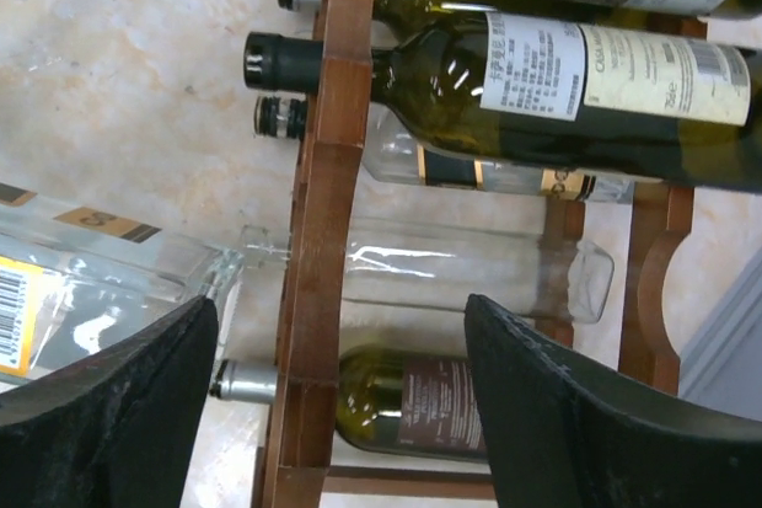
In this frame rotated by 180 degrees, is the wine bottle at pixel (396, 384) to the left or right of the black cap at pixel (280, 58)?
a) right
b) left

b

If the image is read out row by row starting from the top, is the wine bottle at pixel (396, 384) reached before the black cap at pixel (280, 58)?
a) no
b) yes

a

